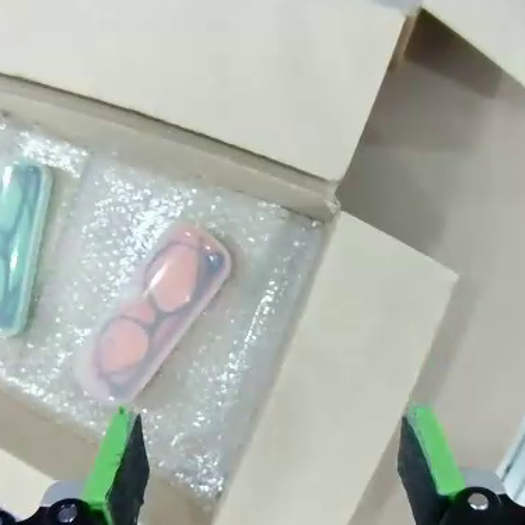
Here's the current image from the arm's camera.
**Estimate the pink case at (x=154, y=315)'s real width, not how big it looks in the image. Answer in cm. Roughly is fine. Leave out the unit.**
5

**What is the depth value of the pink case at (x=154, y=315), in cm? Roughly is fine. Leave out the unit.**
43

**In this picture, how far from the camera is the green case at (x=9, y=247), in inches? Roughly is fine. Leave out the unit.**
17

